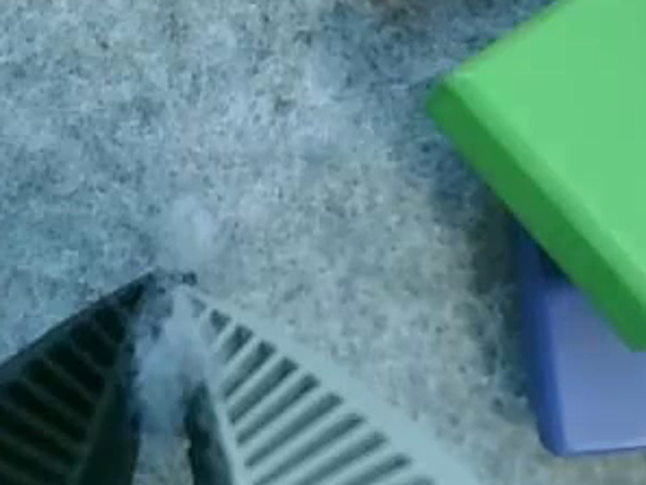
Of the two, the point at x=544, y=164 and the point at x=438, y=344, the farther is the point at x=438, y=344.
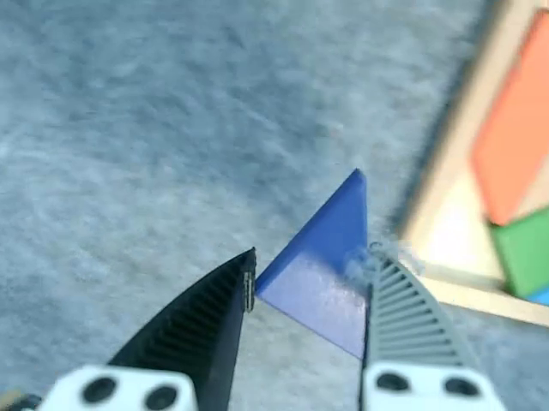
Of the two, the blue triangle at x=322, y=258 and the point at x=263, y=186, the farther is the point at x=263, y=186.
